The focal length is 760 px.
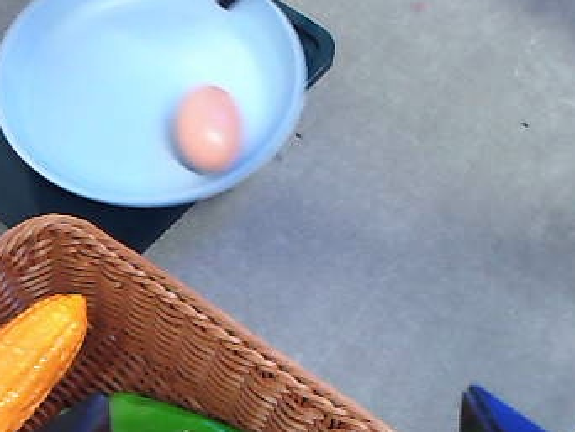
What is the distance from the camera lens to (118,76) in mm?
580

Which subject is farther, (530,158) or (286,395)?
(530,158)

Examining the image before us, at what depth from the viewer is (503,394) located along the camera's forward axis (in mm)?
462

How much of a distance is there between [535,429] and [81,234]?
0.362 m

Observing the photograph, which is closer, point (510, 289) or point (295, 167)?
point (510, 289)

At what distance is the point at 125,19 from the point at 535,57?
0.324 m

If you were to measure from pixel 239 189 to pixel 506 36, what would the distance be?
0.259 m

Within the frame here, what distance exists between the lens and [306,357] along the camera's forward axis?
0.470 metres

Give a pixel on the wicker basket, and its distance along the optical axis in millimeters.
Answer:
(244, 362), 409 millimeters

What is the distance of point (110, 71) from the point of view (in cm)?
58.2

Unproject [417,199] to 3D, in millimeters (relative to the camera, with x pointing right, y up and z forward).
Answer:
(91, 12, 534)

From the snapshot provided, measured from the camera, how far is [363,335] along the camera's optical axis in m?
0.479

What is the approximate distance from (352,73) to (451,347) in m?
0.232

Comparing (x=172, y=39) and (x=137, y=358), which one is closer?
(x=137, y=358)

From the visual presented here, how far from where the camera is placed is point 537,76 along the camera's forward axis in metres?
0.596

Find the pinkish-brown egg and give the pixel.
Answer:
(211,126)

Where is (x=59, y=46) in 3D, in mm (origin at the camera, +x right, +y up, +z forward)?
(-171, 127, 579)

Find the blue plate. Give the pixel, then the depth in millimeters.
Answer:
(100, 76), 579 millimeters

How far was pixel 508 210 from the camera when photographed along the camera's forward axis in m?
0.531

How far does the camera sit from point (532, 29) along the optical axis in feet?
2.042
